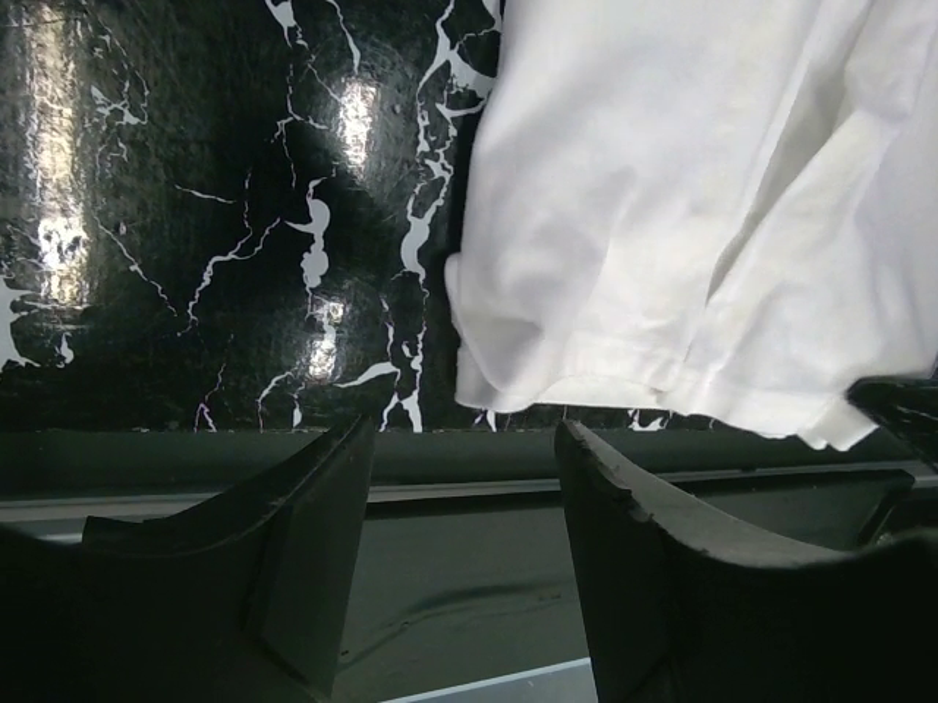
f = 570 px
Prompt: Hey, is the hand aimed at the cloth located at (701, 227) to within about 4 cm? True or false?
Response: false

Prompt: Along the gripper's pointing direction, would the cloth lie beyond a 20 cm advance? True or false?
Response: false

